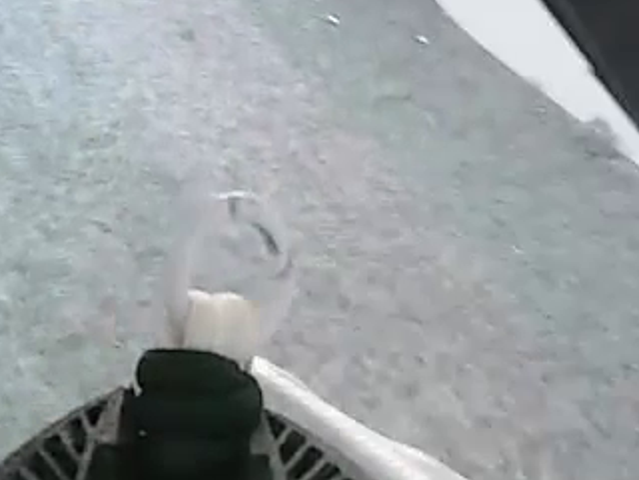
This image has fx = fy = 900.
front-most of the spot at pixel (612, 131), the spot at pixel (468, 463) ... The spot at pixel (468, 463).
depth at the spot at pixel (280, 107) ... 19.7 in.
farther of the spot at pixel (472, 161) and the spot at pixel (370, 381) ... The spot at pixel (472, 161).
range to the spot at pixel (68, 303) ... 13.5 in.
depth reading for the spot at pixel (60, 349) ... 12.8 in.
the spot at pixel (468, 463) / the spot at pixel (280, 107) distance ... 9.4 in.
